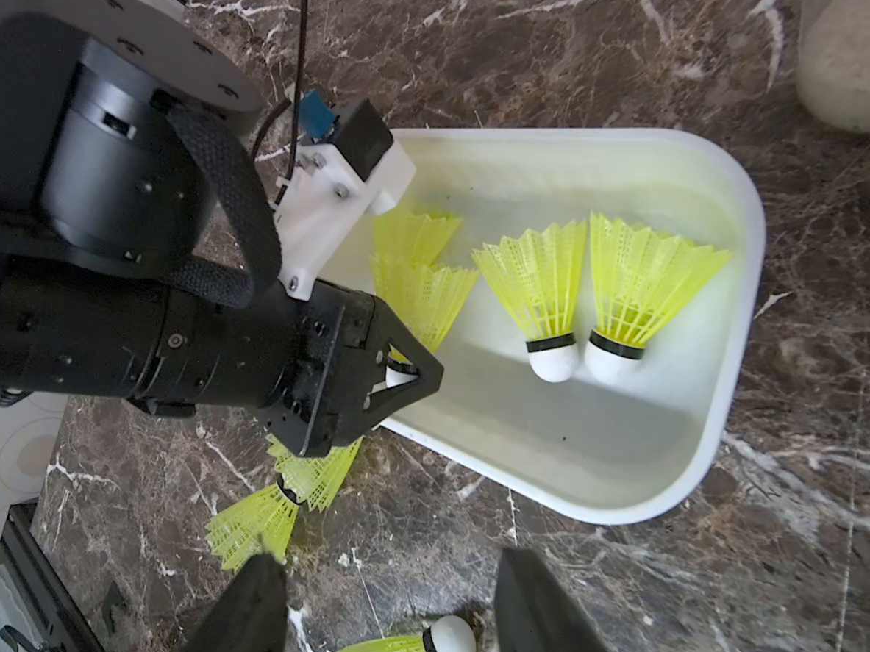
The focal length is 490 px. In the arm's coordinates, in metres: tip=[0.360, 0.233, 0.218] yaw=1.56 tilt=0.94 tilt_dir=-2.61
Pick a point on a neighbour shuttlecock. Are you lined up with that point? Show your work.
Neighbour shuttlecock: pixel (651, 267)
Where the gripper would land if lowered vertically: (587, 513)
Offset right in the picture ≈ 0.034 m
Offset up in the picture ≈ 0.098 m
Picture right, in the arm's axes = (cos(yaw), sin(yaw)) = (cos(1.56), sin(1.56)) = (0.011, 1.000)
Picture up, in the arm's axes = (-sin(yaw), cos(yaw)) = (-1.000, 0.011)
Move = offset right × picture right + offset up × picture up = 0.034 × (0.011, 1.000) + 0.098 × (-1.000, 0.011) = (-0.098, 0.035) m
Goal = tip + move = (0.360, 0.233) + (-0.098, 0.035) = (0.262, 0.268) m
Distance to move = √((-0.098)² + 0.035²) = 0.104 m
Lined up (within 0.02 m)? 0.104 ≥ 0.02, so no
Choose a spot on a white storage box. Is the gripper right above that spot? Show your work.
White storage box: pixel (601, 451)
Where the gripper would land if lowered vertically: (587, 513)
Offset right in the picture ≈ -0.007 m, after correcting for the viewing angle (in raw pixels, the point is right of the landing spot)
Offset up in the picture ≈ 0.024 m
Picture right, in the arm's axes = (cos(yaw), sin(yaw)) = (cos(1.56), sin(1.56)) = (0.011, 1.000)
Picture up, in the arm's axes = (-sin(yaw), cos(yaw)) = (-1.000, 0.011)
Move = offset right × picture right + offset up × picture up = -0.007 × (0.011, 1.000) + 0.024 × (-1.000, 0.011) = (-0.024, -0.007) m
Goal = tip + move = (0.360, 0.233) + (-0.024, -0.007) = (0.336, 0.226) m
Distance to move = √((-0.024)² + (-0.007)²) = 0.025 m
Lined up (within 0.02 m)? 0.025 ≥ 0.02, so no
